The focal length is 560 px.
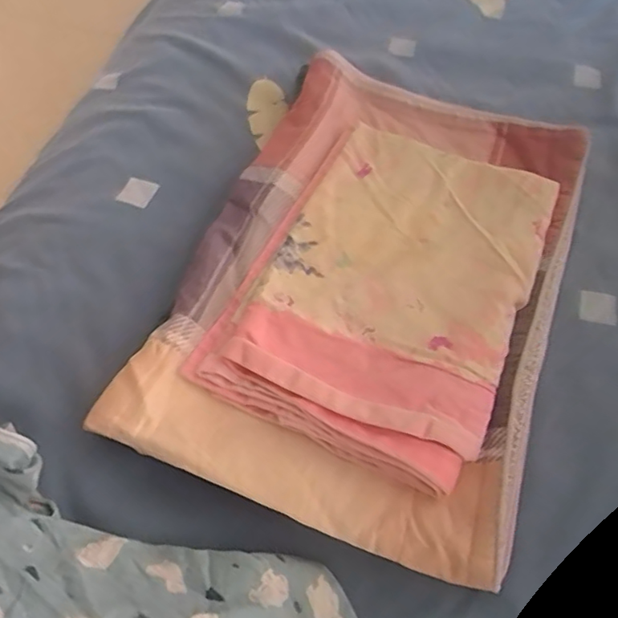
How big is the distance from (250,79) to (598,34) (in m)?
0.402

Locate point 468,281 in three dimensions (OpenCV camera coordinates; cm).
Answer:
(11.7, -2.0, 41.2)

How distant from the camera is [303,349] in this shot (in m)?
0.382

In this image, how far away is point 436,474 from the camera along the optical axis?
0.332 m

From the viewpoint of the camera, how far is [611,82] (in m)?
0.594

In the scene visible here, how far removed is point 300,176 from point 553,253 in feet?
0.701

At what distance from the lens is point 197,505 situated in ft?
1.228

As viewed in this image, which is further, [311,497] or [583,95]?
[583,95]

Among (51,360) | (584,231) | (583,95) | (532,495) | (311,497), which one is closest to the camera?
(311,497)

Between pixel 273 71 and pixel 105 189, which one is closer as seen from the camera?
pixel 105 189

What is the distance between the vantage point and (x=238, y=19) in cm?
66.0

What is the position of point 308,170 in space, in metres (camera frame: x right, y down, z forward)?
(0.000, -0.119, 0.484)

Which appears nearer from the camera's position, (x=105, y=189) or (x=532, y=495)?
(x=532, y=495)

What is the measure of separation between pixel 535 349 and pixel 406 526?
15.6 centimetres

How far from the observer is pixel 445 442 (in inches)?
13.44

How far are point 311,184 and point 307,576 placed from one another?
0.301 metres

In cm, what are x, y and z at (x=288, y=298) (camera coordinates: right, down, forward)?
(-1.5, -0.8, 40.5)

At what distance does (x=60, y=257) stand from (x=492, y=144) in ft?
1.290

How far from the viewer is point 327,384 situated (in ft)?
1.202

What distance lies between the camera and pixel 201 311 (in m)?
0.402

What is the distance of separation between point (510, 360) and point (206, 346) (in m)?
0.211

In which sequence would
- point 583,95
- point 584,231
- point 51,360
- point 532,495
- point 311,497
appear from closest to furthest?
point 311,497 → point 532,495 → point 51,360 → point 584,231 → point 583,95

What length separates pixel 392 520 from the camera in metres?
0.329
